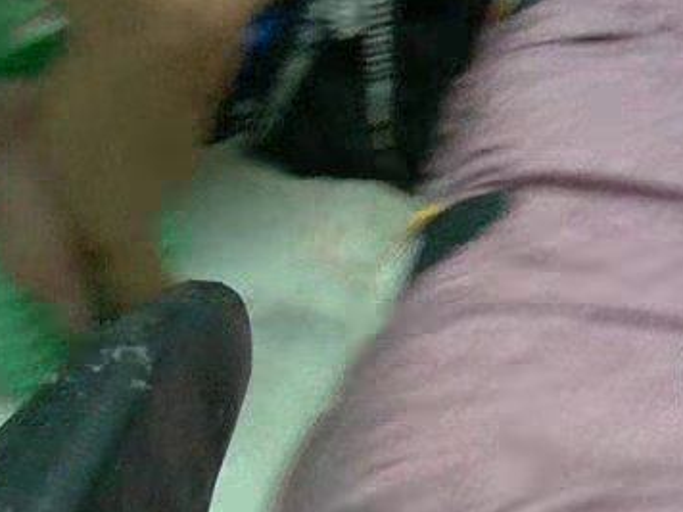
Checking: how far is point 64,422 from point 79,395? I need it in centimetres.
approx. 0.3 cm
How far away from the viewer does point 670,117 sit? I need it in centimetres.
approx. 58.2 cm
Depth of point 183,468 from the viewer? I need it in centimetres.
approx. 8.1 cm
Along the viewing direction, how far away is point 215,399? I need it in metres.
approx. 0.094 m
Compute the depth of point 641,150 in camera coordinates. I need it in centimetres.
approx. 53.0 cm
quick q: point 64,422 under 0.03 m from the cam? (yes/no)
no
